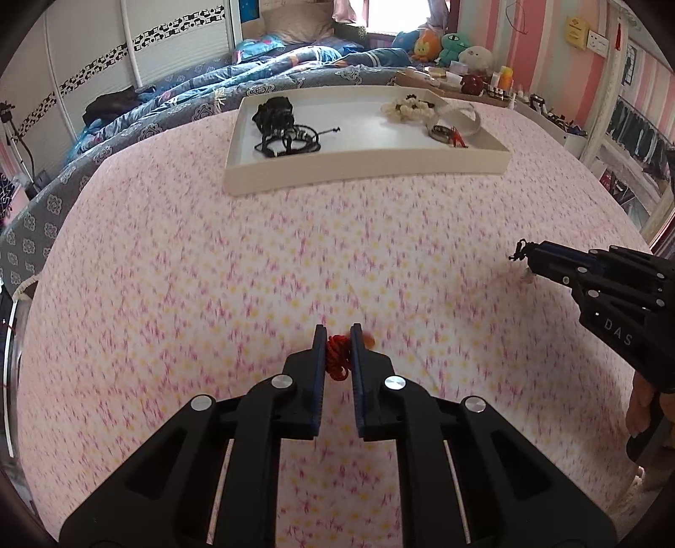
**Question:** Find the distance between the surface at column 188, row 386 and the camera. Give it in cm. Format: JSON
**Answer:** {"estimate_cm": 13.0}

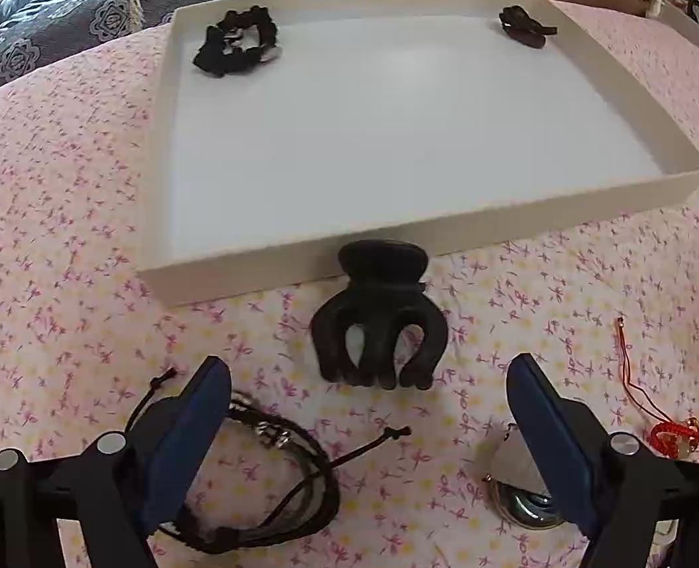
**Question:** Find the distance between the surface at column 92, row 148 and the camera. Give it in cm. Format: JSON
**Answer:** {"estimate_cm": 21.3}

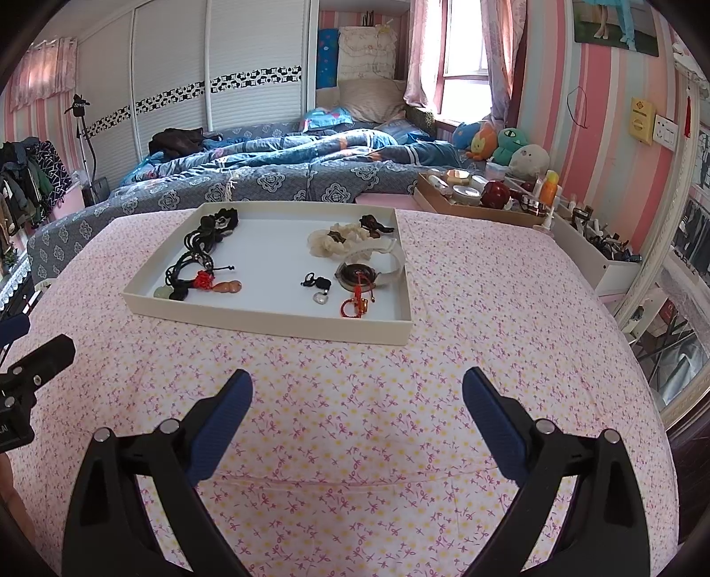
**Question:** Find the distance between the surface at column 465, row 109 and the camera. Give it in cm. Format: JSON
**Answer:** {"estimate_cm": 155.4}

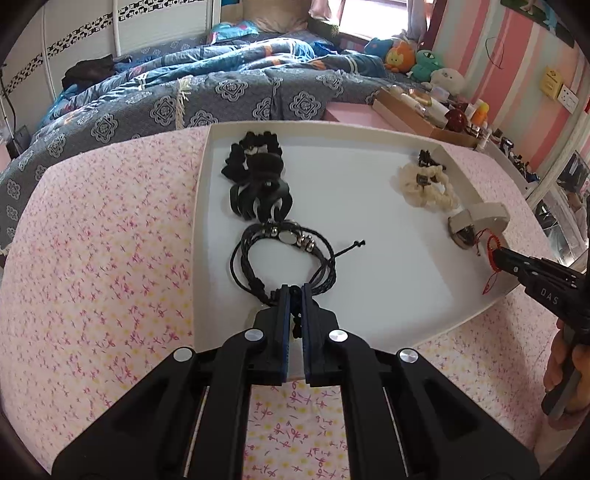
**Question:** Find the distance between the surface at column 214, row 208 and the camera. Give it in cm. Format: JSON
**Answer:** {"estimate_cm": 18.9}

